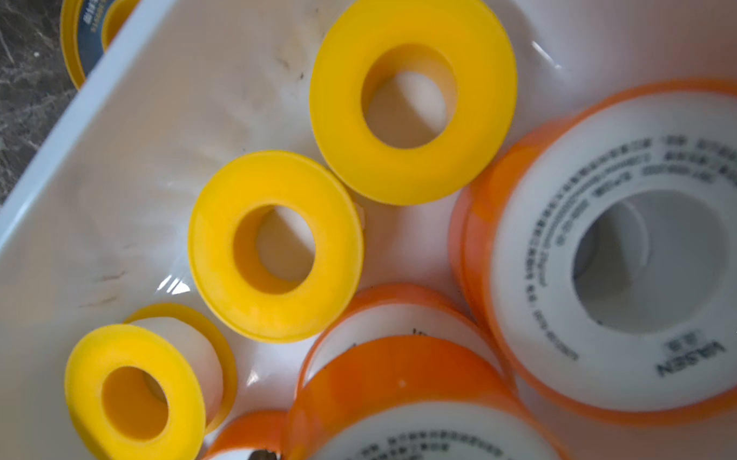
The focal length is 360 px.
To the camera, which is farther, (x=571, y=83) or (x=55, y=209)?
(x=571, y=83)

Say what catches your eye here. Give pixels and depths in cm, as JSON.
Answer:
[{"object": "held orange spool", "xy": [426, 432], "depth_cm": 7.0}]

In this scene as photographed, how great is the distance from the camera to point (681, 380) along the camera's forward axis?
0.091 metres

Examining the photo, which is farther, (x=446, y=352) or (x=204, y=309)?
(x=204, y=309)

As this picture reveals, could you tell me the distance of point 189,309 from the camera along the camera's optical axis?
0.139 m

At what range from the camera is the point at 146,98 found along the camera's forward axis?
0.080 metres

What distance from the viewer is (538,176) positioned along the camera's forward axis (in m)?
0.085

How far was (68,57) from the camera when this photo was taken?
0.393ft

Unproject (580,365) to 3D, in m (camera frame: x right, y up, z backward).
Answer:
(0.050, -0.031, -0.092)

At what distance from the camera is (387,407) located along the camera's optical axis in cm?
6.9

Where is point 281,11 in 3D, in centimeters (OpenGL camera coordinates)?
(-2.4, 5.4, -9.9)

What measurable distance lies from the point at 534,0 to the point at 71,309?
0.177 metres

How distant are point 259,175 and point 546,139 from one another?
0.252ft

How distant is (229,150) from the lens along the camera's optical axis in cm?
12.4

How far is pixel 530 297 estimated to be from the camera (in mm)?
89

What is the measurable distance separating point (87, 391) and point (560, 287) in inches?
6.15

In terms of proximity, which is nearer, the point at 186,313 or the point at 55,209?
the point at 55,209

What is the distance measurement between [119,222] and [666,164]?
5.50 inches
